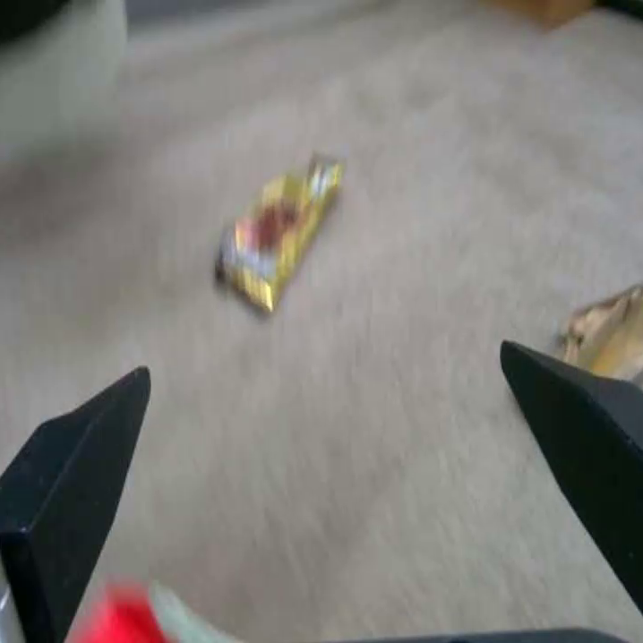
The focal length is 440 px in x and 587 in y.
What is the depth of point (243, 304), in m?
0.431
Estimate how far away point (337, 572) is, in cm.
29.5
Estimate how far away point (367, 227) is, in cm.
52.6
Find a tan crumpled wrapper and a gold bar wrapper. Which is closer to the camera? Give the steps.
Tan crumpled wrapper: pixel (616, 333), depth ~ 40.0 cm
Gold bar wrapper: pixel (278, 230), depth ~ 48.1 cm
Compare the depths: 40.0 < 48.1
Closer: tan crumpled wrapper
